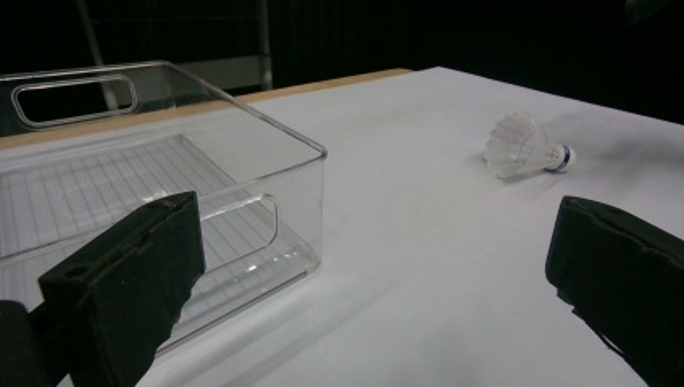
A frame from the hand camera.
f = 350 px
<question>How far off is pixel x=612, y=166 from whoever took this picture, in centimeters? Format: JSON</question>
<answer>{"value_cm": 36.5}</answer>
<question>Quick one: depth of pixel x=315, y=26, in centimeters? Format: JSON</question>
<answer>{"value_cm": 151.2}</answer>
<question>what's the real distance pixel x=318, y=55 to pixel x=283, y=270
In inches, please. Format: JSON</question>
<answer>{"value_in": 60.5}</answer>
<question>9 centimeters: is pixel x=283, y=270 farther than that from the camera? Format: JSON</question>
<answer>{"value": true}</answer>
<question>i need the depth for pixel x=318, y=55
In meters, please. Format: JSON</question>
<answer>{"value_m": 1.579}</answer>
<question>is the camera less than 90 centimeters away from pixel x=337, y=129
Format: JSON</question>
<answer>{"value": true}</answer>
